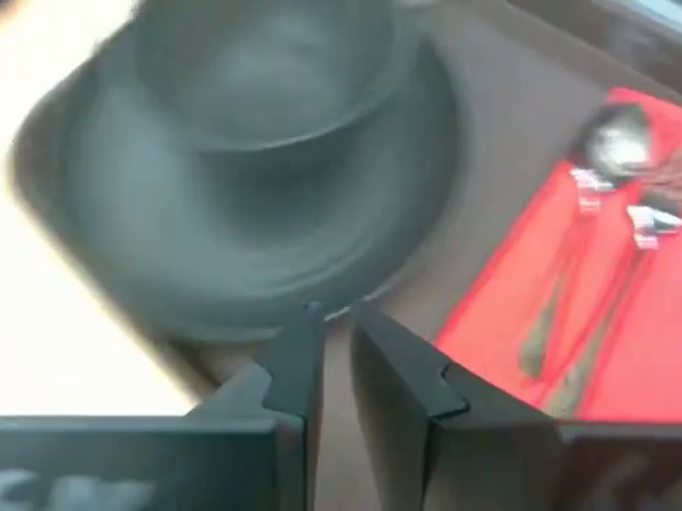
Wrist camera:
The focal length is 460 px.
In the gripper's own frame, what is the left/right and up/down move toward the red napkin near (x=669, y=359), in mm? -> Right by 165 millimeters and down by 64 millimeters
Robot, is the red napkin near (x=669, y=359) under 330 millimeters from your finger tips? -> Yes
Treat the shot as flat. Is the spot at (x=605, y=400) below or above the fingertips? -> Below
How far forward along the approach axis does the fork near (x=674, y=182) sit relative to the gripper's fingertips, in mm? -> 151 millimeters
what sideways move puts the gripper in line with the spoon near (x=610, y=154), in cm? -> Right by 17.3 centimeters
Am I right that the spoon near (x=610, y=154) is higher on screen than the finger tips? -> Yes
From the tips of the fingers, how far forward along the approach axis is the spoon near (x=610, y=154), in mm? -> 171 millimeters
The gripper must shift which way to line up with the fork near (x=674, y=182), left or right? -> Right
